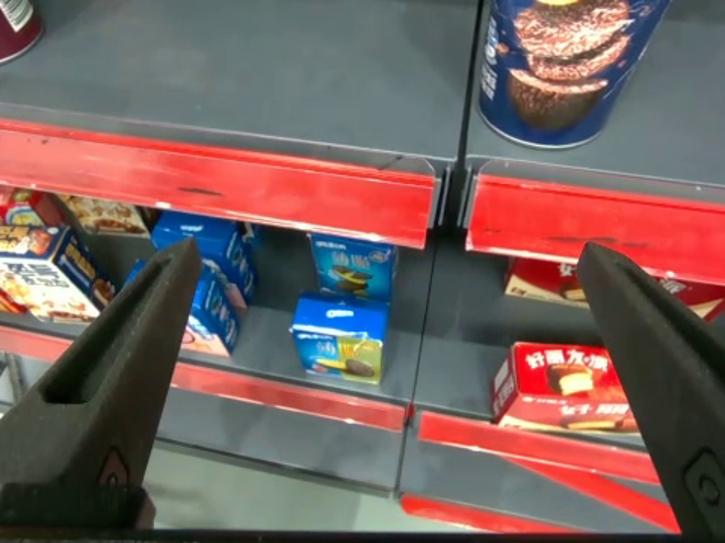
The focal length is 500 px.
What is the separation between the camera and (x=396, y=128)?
27.4 cm

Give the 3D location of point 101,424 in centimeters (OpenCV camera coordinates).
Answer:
(-4.0, 2.3, 7.5)

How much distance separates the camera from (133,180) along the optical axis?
0.973 ft

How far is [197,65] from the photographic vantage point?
302 mm

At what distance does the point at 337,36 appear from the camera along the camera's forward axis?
31.5cm

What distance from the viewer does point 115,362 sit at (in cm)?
8.2

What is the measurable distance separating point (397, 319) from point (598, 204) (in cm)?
43.6

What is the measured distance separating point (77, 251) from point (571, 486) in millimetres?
899

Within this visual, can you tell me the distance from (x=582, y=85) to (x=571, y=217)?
0.229 feet

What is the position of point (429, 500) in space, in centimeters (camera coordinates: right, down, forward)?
(12.7, 43.7, 94.7)

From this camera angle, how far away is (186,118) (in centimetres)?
28.0

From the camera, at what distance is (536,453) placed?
0.611 meters

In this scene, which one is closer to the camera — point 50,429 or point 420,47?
point 50,429

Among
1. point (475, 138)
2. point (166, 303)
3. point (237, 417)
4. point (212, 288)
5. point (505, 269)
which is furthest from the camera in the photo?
point (237, 417)

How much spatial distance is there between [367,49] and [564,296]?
19.05 inches

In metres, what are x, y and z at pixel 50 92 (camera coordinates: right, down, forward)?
(-0.186, -0.107, 0.291)

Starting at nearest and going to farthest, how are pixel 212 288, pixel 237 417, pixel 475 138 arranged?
1. pixel 475 138
2. pixel 212 288
3. pixel 237 417

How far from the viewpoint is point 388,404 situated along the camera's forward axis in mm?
631

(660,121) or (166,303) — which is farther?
(660,121)

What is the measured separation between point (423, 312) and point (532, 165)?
0.438 meters

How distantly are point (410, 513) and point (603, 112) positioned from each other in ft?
3.114

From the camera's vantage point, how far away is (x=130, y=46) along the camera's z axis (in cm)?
31.2

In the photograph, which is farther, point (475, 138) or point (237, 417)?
point (237, 417)
